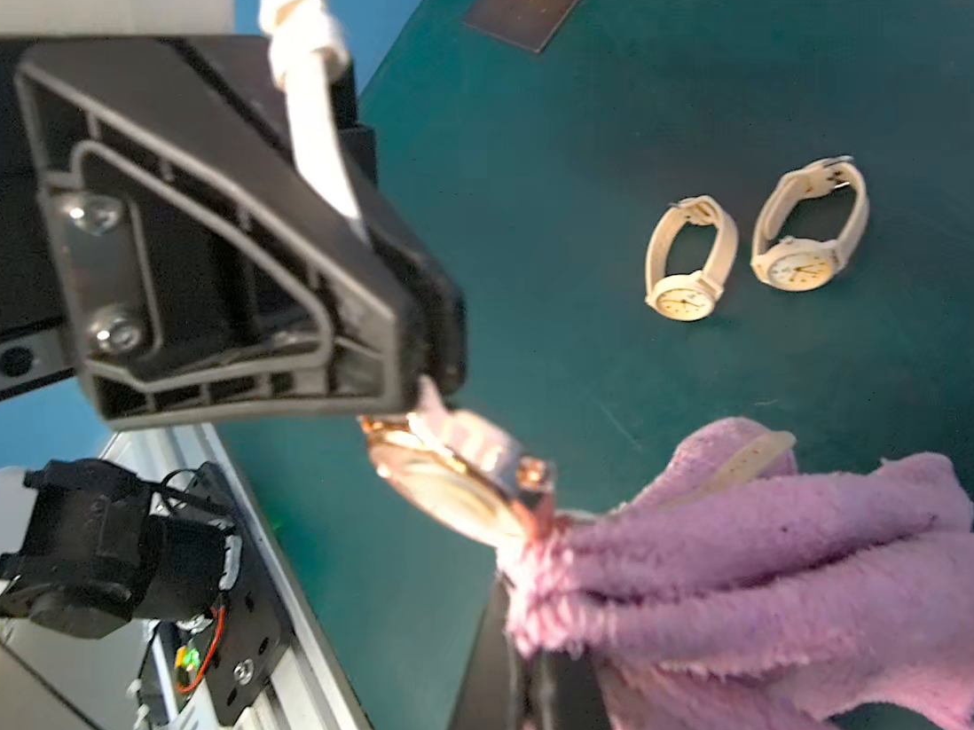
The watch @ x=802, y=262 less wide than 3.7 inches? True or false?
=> true
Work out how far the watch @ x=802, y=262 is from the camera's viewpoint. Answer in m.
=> approximately 0.294 meters
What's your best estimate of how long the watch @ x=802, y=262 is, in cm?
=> approximately 7.4 centimeters
